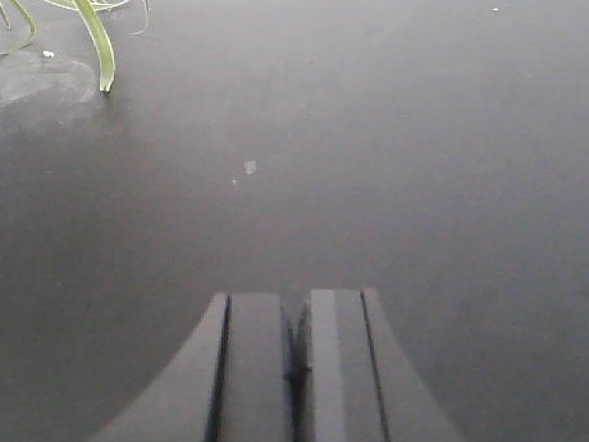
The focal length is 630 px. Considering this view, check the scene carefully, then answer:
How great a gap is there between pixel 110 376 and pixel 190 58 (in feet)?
1.021

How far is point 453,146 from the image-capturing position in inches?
14.87

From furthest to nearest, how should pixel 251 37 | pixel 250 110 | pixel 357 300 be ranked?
pixel 251 37 → pixel 250 110 → pixel 357 300

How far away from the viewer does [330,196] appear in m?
0.356

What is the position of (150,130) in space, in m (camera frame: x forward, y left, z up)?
(0.437, 0.100, 0.063)

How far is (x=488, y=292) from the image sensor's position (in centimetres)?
29.0

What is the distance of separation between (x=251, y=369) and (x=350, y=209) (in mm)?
251

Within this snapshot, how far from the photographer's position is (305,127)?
41.3 centimetres

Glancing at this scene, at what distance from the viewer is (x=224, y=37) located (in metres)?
0.538

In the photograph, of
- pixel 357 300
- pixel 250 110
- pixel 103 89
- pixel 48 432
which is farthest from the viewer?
pixel 103 89

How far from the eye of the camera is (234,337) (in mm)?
107

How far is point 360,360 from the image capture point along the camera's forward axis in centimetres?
9.9

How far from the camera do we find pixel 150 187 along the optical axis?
38.4 centimetres

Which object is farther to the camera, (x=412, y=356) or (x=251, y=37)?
(x=251, y=37)

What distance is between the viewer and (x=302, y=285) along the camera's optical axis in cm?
31.5

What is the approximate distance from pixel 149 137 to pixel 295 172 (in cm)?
11.6

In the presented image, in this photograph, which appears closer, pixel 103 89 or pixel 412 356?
pixel 412 356

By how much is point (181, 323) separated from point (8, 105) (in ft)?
0.934

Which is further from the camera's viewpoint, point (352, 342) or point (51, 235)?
point (51, 235)

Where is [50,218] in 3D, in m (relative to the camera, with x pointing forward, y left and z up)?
(0.373, 0.143, 0.002)

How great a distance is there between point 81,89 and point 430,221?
31.0cm

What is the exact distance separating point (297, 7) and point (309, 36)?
69 millimetres

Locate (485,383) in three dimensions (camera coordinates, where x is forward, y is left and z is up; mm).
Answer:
(256, -76, -64)
